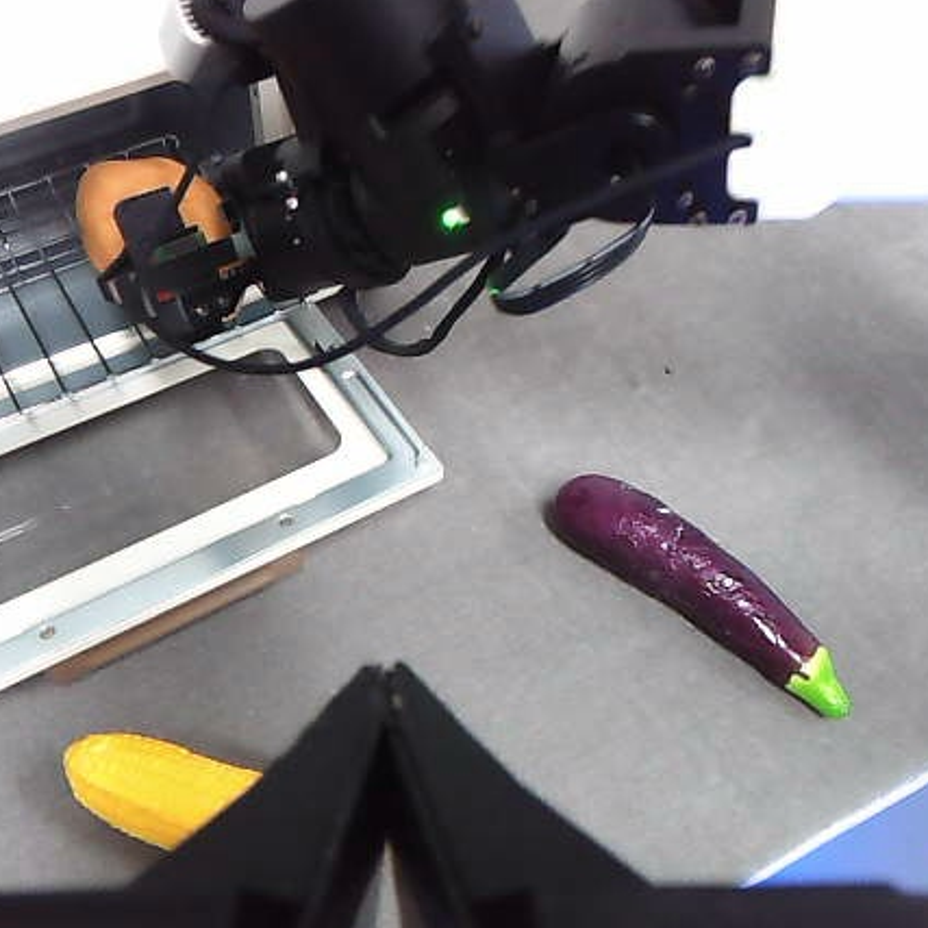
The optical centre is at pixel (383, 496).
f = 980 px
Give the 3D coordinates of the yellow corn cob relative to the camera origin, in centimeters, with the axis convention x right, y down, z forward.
(-9.7, 12.4, 41.9)
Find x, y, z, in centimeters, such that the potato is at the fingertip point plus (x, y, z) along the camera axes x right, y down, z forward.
(-13.5, -17.3, 34.4)
